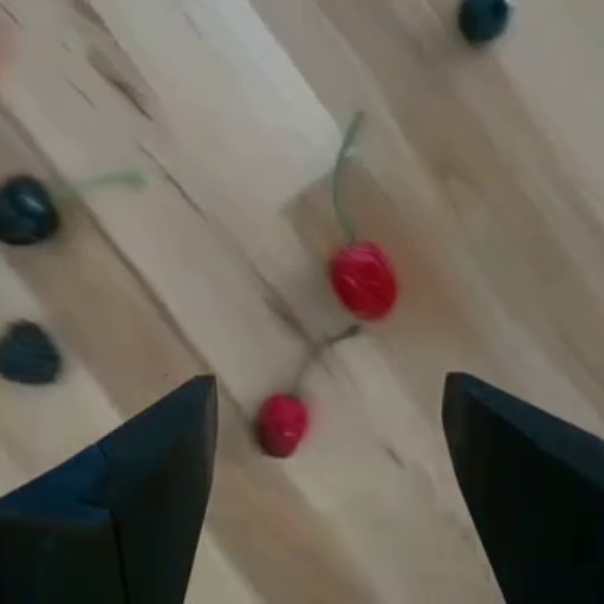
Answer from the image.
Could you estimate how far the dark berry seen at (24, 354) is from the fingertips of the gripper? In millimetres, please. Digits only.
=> 138
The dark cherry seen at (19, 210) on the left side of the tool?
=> yes
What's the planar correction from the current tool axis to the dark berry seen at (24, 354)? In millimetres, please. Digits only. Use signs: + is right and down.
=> (-106, 32)
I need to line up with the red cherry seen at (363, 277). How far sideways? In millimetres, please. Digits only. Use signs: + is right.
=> 14
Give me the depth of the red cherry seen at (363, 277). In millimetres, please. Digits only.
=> 174
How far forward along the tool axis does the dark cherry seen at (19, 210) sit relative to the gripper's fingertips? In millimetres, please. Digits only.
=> 91
